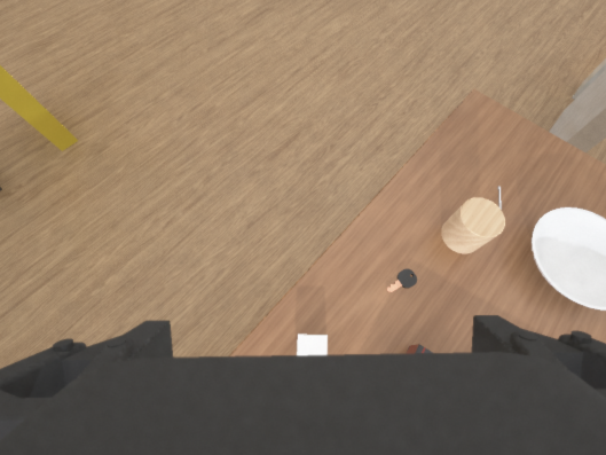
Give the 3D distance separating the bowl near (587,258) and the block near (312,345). approximately 0.36m
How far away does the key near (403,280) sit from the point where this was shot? approximately 0.37m
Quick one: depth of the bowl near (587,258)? approximately 0.37m
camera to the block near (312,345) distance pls approximately 0.33m
